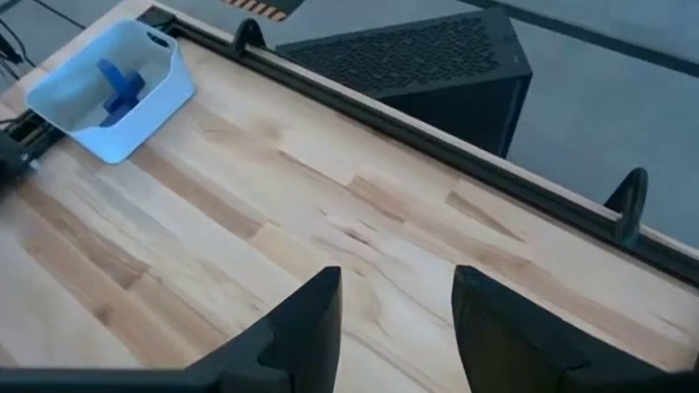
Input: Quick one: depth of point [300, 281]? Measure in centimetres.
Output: Around 50.3 centimetres.
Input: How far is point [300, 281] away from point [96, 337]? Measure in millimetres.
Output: Around 247 millimetres.
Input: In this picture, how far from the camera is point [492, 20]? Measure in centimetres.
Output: Around 111.7 centimetres.
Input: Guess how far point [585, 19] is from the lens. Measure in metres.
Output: Around 1.949 metres.
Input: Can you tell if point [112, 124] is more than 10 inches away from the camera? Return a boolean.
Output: True
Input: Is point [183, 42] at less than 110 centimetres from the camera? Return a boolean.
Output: True
